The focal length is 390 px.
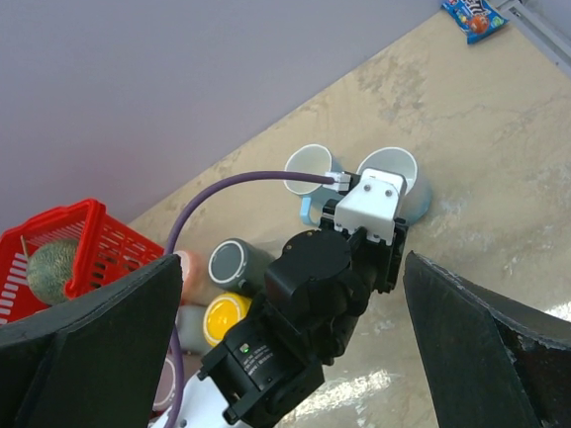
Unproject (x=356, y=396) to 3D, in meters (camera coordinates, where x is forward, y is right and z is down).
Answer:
(0.514, 0.095, 0.245)

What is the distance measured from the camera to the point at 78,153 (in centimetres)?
78.5

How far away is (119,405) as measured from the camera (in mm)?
98

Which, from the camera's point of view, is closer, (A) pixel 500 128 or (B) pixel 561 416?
(B) pixel 561 416

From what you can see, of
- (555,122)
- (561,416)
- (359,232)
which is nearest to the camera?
(561,416)

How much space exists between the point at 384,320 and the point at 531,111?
358 millimetres

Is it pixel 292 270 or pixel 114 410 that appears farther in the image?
pixel 292 270

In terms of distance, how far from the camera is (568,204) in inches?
18.19

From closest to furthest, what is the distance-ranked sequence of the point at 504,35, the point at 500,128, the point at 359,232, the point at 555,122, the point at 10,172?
the point at 359,232, the point at 555,122, the point at 500,128, the point at 504,35, the point at 10,172

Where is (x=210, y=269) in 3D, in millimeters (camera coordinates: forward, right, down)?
(632, -121, 90)

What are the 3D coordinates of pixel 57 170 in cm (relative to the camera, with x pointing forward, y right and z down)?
(80.9, -47.0, -9.0)

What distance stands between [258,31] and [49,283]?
55.0cm

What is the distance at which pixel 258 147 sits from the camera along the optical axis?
820 millimetres

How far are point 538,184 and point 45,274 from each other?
0.757 m

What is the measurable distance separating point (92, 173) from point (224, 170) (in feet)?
0.910

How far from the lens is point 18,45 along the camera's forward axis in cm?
60.2

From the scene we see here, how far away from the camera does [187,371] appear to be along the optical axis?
1.983 feet

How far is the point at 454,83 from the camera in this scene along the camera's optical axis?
61.7cm

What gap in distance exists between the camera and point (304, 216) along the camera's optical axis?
0.556 metres

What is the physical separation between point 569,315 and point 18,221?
1.053m

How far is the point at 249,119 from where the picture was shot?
80.3 centimetres

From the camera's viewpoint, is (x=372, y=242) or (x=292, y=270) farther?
(x=372, y=242)

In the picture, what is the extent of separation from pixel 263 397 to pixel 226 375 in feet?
0.133
